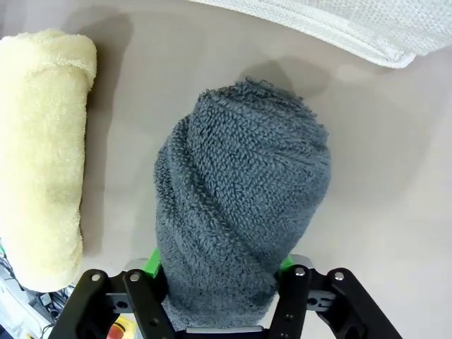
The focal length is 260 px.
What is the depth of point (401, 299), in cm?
15.8
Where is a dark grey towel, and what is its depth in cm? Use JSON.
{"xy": [240, 205], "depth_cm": 9.1}
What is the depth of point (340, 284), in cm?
9.1
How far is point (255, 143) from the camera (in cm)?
8.7
